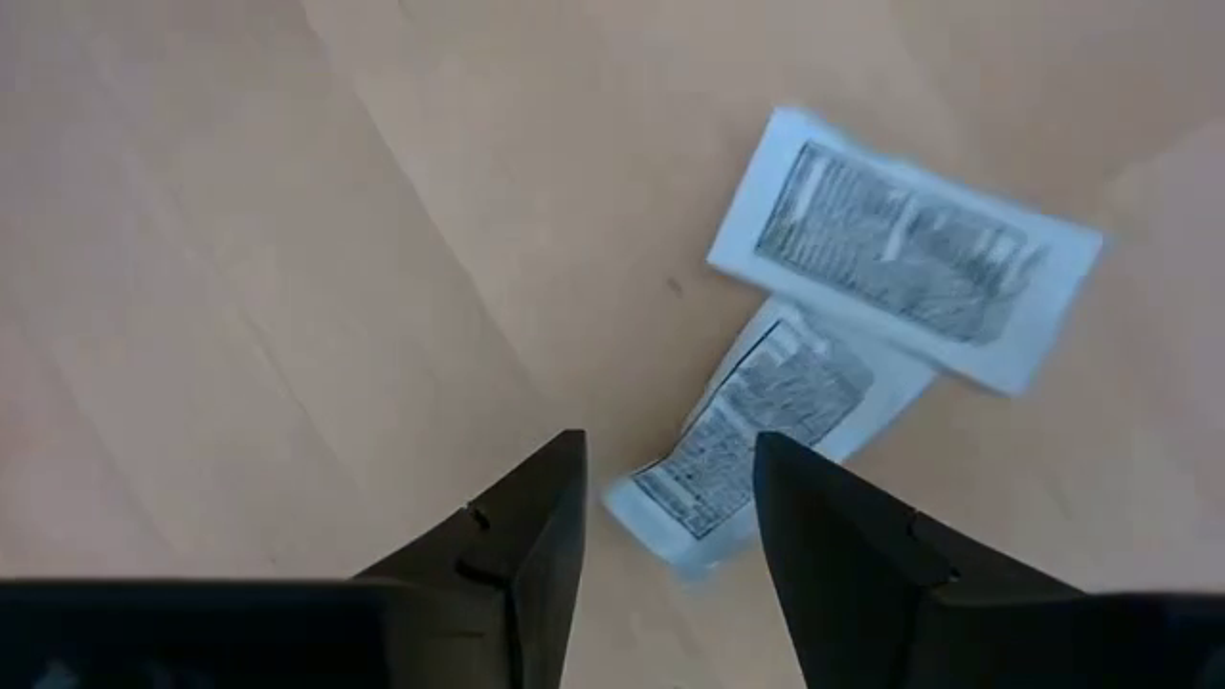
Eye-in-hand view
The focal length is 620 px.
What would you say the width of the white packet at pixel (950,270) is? 31mm
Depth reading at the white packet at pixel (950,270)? 114mm
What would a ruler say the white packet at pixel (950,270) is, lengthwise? 63mm
